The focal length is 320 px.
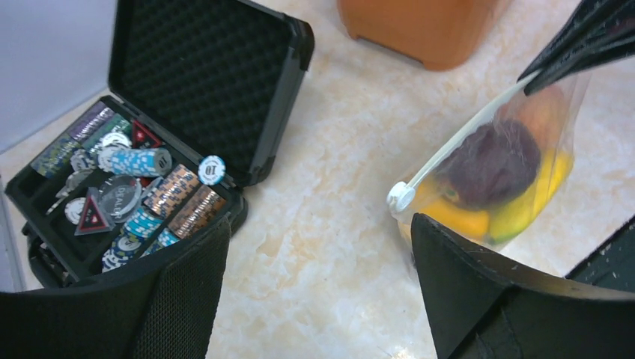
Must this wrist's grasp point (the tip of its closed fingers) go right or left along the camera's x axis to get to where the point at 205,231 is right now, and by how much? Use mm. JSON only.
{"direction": "left", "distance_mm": 42}

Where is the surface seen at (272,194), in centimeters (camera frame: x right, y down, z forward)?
(-7.2, 2.2, 46.2)

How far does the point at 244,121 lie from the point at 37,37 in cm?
41.5

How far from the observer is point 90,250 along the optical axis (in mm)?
424

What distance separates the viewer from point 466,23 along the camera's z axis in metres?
0.407

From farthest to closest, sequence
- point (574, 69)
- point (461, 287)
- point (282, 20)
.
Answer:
1. point (282, 20)
2. point (574, 69)
3. point (461, 287)

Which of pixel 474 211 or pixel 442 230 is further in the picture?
pixel 474 211

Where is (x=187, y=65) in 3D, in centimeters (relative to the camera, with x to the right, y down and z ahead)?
(-19.2, -16.2, 45.6)

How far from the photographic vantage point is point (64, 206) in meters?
0.449

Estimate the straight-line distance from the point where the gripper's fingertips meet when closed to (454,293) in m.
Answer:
0.066

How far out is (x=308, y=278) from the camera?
0.406 meters

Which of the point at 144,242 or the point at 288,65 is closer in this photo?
the point at 288,65

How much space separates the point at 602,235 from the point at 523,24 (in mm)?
344

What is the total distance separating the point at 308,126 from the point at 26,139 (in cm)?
54.6

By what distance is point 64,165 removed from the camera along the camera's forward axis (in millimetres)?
475

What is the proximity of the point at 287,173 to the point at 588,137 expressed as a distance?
1.336 feet

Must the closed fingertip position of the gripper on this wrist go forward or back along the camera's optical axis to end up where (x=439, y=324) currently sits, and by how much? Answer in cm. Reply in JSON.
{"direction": "back", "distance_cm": 3.7}

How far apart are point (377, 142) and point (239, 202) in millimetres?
210

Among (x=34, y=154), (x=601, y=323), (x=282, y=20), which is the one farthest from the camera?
(x=34, y=154)

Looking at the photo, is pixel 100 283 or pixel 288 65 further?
pixel 288 65

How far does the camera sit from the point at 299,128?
0.501 meters

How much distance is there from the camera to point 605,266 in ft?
1.167

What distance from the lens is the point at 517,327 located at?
0.069 meters

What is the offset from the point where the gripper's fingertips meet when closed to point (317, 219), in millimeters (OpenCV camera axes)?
(-8, 34, 287)

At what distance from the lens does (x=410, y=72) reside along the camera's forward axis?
0.510 meters

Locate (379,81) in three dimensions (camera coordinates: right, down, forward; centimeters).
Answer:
(9.0, -15.5, 51.3)

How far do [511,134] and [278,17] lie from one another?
0.253m
